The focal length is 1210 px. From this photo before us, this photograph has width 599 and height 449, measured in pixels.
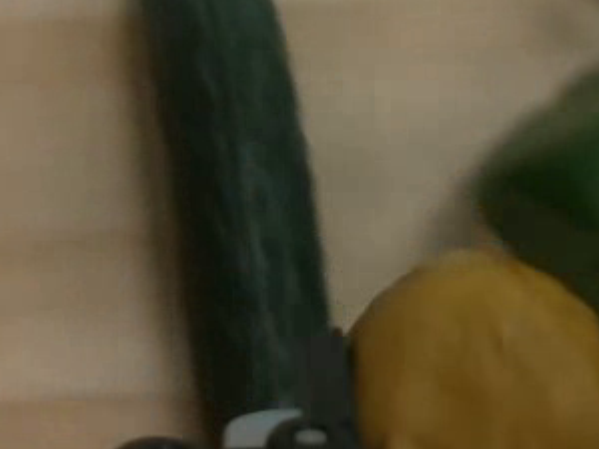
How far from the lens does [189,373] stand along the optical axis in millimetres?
335

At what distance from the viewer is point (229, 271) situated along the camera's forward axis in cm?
30.7

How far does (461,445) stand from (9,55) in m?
0.249

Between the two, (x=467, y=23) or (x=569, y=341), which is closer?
(x=569, y=341)

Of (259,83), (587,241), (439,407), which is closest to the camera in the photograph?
(439,407)

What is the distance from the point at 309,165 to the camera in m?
0.323

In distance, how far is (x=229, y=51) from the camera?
318mm

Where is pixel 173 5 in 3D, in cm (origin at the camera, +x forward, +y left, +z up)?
(32.9, 3.5, 6.0)

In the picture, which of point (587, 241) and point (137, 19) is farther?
point (137, 19)

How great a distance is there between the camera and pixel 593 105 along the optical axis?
0.286m

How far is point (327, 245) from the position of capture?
34.2cm

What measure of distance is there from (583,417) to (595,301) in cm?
13.1

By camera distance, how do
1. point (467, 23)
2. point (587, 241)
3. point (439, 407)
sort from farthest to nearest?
point (467, 23) → point (587, 241) → point (439, 407)

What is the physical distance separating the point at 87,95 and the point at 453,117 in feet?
0.356

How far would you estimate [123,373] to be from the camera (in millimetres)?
337

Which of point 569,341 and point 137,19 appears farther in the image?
point 137,19

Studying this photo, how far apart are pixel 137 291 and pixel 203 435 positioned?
0.148 feet

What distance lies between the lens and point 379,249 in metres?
0.340

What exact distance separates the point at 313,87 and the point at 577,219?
0.354 ft

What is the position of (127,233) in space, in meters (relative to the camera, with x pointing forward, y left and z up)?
(0.347, 0.049, -0.003)

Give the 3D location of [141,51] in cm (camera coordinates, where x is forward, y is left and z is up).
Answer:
(36.1, 4.8, 5.2)

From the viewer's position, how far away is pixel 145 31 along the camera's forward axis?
0.362 metres
